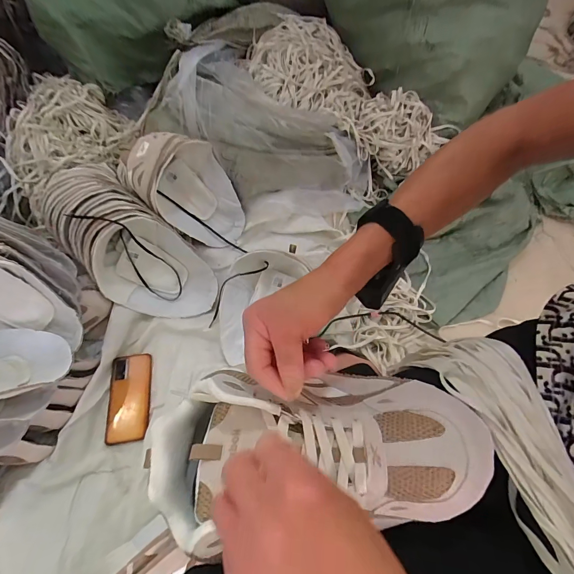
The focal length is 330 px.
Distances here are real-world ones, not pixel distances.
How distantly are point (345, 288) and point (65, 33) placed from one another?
3.519 ft

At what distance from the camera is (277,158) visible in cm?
77.1

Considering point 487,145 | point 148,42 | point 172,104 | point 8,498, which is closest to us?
point 487,145

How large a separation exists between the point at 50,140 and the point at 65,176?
0.143 metres

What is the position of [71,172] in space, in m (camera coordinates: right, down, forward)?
(-0.465, -0.246, 0.720)

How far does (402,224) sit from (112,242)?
683mm

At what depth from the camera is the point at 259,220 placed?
0.824m

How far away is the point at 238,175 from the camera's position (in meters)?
0.779

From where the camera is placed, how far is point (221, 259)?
0.799 meters

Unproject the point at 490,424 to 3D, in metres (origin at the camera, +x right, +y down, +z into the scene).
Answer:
(0.164, 0.110, 0.269)

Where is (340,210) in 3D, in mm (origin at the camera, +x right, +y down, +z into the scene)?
(138, -197, 865)

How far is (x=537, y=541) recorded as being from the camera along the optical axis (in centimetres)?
25.2

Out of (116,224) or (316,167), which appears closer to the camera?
(116,224)

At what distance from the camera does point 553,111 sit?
0.251 m

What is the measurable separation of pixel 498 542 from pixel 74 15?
4.100ft

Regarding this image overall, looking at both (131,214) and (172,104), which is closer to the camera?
(131,214)

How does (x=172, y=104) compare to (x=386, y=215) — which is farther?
(x=172, y=104)

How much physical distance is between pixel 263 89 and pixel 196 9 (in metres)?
0.356

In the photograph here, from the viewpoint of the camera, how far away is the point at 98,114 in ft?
2.835

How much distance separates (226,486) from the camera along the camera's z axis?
7.02 inches

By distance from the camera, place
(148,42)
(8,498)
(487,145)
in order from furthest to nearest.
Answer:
1. (148,42)
2. (8,498)
3. (487,145)

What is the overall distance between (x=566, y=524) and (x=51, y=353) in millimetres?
690

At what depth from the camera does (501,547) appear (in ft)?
0.855
